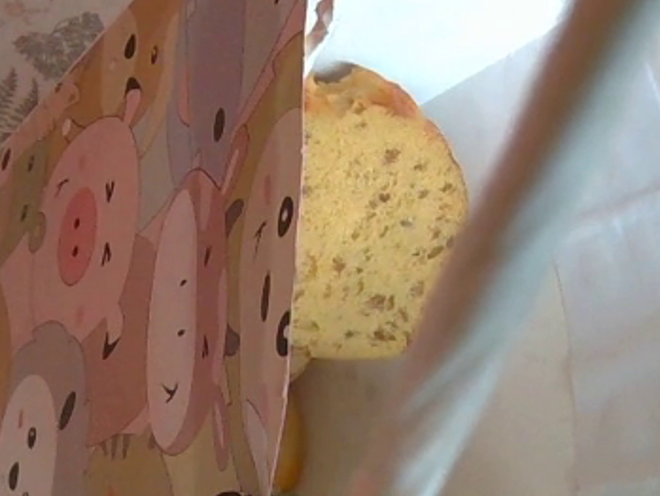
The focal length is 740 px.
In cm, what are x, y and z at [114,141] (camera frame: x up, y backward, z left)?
(2.5, -17.0, 5.1)

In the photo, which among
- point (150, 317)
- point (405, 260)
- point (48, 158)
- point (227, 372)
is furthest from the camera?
point (405, 260)

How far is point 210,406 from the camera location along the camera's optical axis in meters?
0.110

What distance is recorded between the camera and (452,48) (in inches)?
9.03

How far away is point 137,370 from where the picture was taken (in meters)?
0.137

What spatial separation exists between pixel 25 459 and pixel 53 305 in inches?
1.52

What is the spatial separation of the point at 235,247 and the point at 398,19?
125 mm

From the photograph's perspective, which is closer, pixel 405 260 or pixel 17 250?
pixel 17 250

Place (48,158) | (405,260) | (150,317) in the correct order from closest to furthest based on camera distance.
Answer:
(150,317) < (48,158) < (405,260)

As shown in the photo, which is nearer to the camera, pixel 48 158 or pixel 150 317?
pixel 150 317

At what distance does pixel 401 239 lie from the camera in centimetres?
22.7

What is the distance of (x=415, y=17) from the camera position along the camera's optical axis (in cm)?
21.5

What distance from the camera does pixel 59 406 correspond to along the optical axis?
163 millimetres

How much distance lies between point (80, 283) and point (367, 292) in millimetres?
94

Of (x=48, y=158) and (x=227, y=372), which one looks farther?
(x=48, y=158)

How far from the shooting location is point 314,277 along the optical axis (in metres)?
0.223

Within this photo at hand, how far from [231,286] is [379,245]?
4.64 inches

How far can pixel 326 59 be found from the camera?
216mm

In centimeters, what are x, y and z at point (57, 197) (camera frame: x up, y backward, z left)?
(1.4, -19.3, 7.4)

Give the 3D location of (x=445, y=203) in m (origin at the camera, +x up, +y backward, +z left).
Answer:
(0.013, -0.228, -0.034)

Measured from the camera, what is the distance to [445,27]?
0.221m

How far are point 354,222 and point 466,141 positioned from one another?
0.164 feet

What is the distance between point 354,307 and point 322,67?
0.073 m
